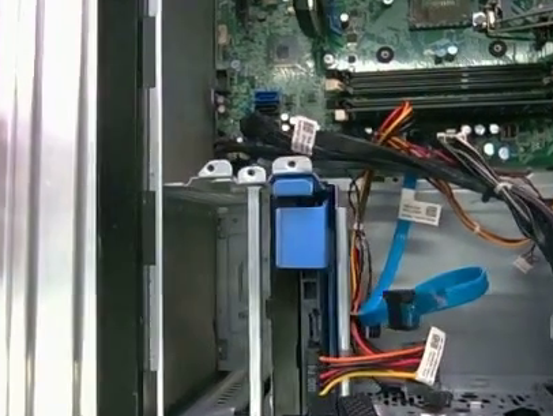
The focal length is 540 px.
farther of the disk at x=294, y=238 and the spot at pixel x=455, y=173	The spot at pixel x=455, y=173
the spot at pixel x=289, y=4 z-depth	0.385 meters
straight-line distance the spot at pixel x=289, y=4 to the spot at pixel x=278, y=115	0.080 meters
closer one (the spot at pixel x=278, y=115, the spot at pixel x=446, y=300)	The spot at pixel x=446, y=300
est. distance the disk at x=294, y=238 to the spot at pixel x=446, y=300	0.082 meters
